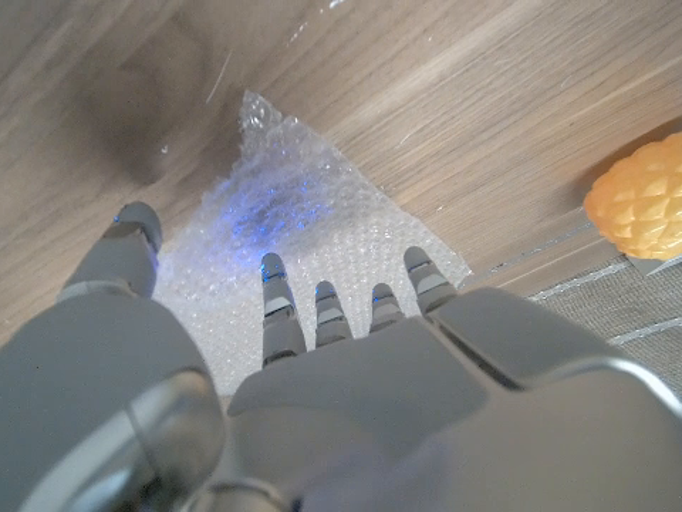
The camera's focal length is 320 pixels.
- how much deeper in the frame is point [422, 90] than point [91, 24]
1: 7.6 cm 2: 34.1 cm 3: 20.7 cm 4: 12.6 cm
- 1
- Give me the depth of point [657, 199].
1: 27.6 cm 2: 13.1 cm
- 1
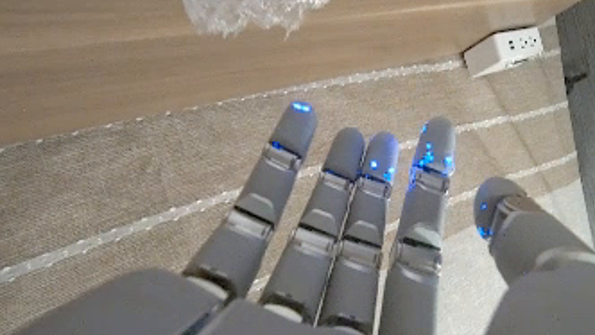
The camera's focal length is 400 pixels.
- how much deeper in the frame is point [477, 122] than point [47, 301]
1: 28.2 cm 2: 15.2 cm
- 1
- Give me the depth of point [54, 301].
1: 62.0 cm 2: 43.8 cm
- 2
